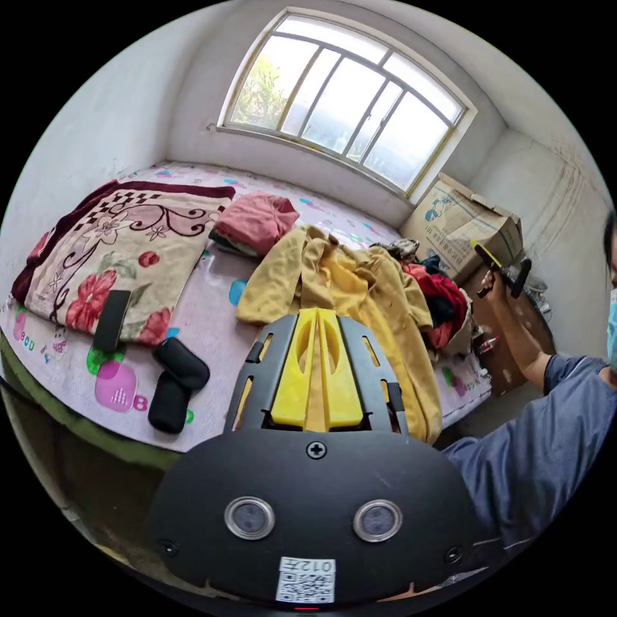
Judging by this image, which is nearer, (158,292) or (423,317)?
(158,292)

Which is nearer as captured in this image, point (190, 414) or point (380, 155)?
point (190, 414)

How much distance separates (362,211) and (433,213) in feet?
2.590

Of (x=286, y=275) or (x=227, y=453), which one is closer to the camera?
(x=227, y=453)

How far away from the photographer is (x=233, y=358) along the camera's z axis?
40.3 centimetres

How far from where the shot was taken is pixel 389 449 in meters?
0.046

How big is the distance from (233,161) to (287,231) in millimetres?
1479

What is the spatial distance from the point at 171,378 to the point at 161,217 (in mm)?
696

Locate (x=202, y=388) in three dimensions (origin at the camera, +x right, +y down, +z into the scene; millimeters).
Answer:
(-237, 164, 329)

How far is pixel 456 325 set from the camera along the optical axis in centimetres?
70.8

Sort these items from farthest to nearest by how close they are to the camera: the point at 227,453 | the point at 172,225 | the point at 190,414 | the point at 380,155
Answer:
the point at 380,155 > the point at 172,225 > the point at 190,414 > the point at 227,453

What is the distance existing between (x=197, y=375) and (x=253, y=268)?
1.340 feet

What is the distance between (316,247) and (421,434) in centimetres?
75.4

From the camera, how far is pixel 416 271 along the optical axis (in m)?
0.836

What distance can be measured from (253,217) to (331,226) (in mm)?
732

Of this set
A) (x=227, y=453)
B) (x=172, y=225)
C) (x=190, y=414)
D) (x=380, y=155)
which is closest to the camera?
(x=227, y=453)

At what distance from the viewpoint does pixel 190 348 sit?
0.370 metres

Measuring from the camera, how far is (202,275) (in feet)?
1.662

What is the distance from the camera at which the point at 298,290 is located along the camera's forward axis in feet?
1.920

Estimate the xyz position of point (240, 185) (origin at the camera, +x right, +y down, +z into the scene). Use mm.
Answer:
(-545, -956, 1105)

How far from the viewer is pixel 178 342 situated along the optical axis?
33.9 centimetres

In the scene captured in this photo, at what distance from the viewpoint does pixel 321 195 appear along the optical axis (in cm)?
165.2

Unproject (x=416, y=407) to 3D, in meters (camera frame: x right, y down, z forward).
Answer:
(0.321, 0.292, 0.460)
